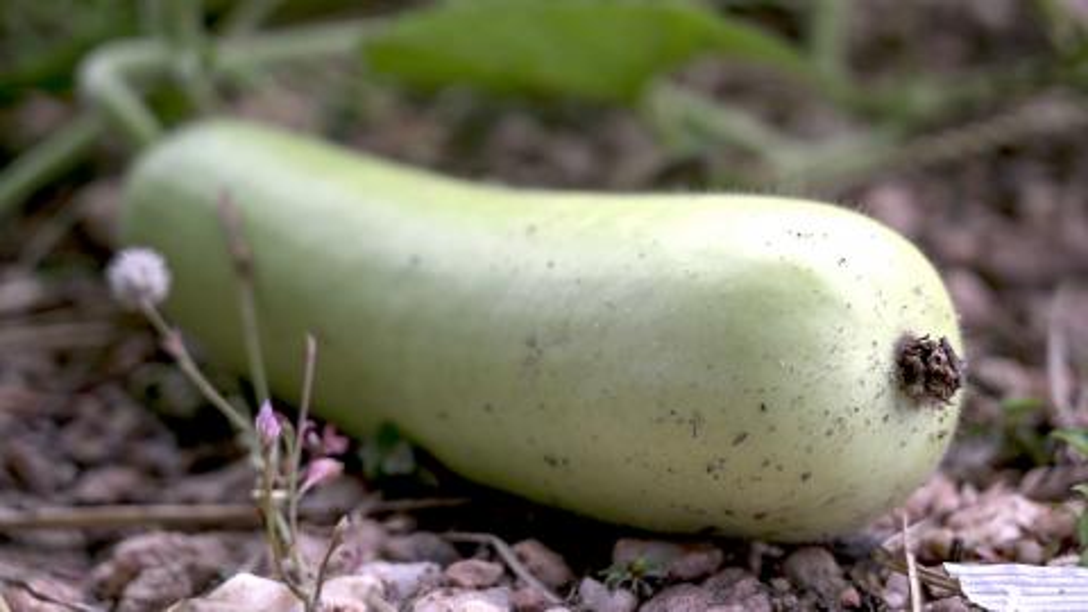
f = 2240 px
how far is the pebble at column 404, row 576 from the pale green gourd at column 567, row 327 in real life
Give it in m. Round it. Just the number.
0.07
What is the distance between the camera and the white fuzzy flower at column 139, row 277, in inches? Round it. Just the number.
24
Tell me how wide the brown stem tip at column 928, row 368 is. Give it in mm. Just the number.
17
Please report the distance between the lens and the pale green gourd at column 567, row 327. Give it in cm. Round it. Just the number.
55
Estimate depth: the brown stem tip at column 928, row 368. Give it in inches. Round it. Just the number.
20
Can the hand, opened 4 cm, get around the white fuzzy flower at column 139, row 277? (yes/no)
yes
